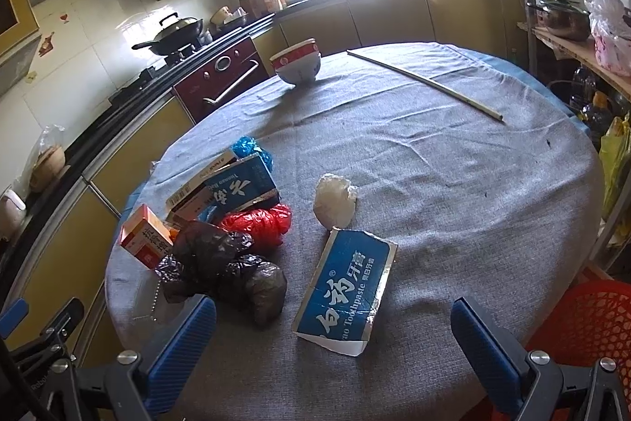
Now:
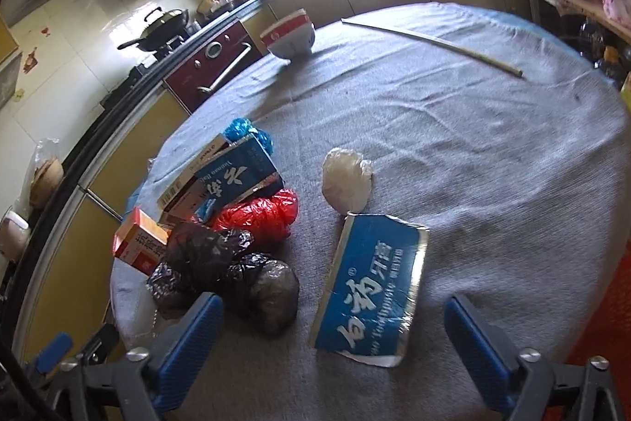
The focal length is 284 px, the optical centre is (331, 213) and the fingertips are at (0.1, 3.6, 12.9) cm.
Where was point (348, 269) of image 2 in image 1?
[329, 271]
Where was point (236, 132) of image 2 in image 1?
[242, 149]
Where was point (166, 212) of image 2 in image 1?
[173, 212]
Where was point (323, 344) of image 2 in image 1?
[303, 330]
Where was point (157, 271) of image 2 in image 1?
[164, 261]
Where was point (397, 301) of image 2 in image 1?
[366, 298]
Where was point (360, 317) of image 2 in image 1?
[336, 308]
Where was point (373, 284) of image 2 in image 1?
[348, 284]
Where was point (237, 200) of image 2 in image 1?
[239, 209]
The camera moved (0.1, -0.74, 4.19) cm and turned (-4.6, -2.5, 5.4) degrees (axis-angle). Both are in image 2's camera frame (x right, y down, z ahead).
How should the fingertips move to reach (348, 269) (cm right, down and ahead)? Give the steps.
Same point in image 1: (329, 271)
Lens distortion: small
Without the rotation = (329, 271) rotated by (4.6, 2.5, -5.4) degrees = (346, 247)
Shift in y = 247 - 269 = -22 px
Pixels from centre = 247 - 213 = 34 px
Depth = (focal length * move down - pixels from centre * move ahead) / shift = (284 * (-0.74) - 34 * 4.19) / (-22) = (-210.16 - 142.46) / (-22) = -352.62 / (-22) = 16.0 cm
Right of the camera = (x - centre x) * depth / focal length = (348 - 331) * 16.0 / 284 = 1.0 cm
Down from the camera = (y - centre y) * depth / focal length = (269 - 213) * 16.0 / 284 = 3.2 cm
Offset = (right, down, depth) - fingertips = (1.0, 3.2, 16.0) - (0.1, 3.6, 12.9) = (0.9, -0.4, 3.1) cm
If I closed now, would that point be between the fingertips? no
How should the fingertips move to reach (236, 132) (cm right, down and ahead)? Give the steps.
Same point in image 1: (242, 149)
Lens distortion: too large to triangulate
Estimated depth: about 30.4 cm
Right of the camera: about -10.9 cm
Down from the camera: about -9.4 cm
Offset = (right, down, depth) - fingertips = (-10.9, -9.4, 30.4) - (0.1, 3.6, 12.9) = (-11.0, -13.0, 17.5) cm
If I closed now, would that point be between the fingertips? no
